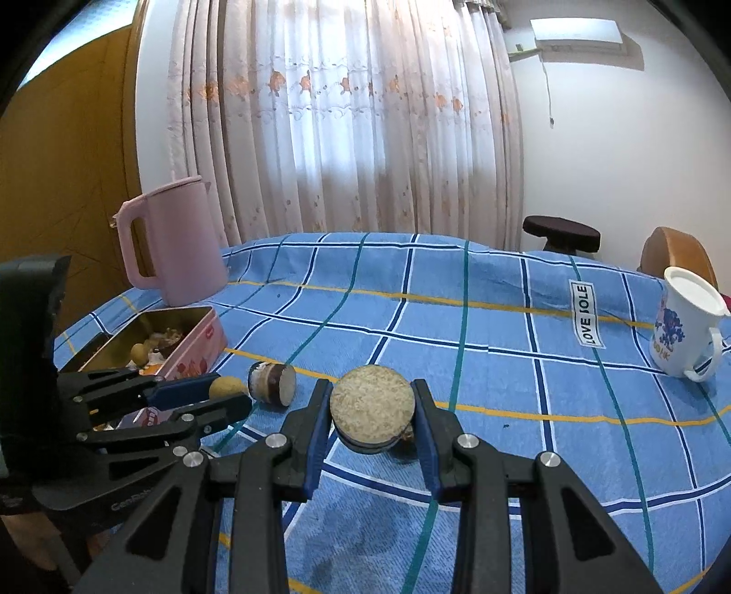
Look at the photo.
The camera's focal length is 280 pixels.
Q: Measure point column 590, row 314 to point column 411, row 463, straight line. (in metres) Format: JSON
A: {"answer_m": 0.272}
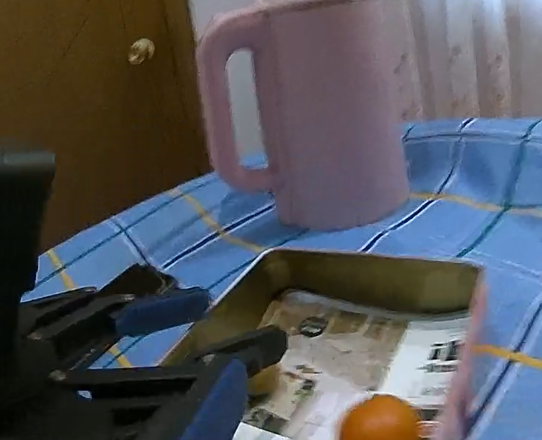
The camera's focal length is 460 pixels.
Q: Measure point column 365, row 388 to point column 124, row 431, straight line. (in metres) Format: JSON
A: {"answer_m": 0.148}
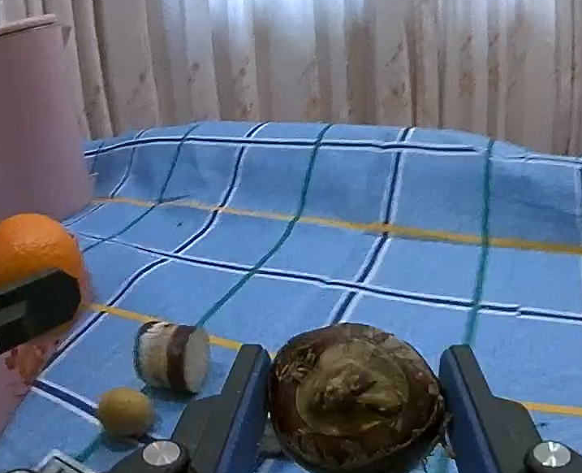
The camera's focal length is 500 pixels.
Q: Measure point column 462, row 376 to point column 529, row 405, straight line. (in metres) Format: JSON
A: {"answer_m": 0.139}
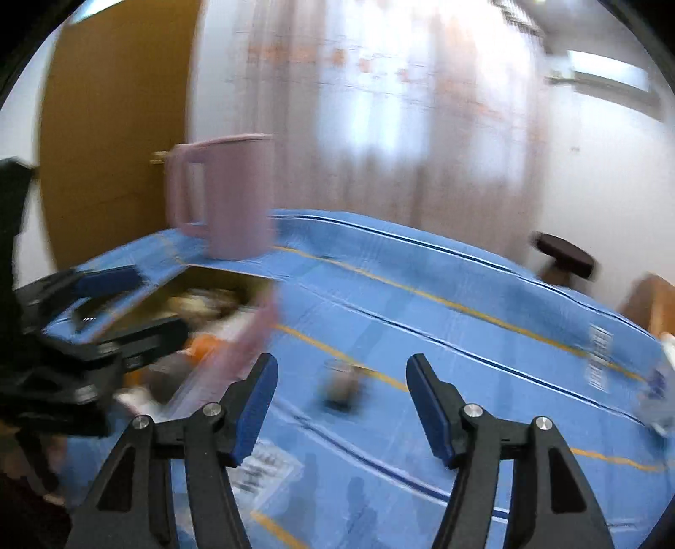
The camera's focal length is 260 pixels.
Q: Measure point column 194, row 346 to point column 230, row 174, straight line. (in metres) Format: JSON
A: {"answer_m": 0.283}
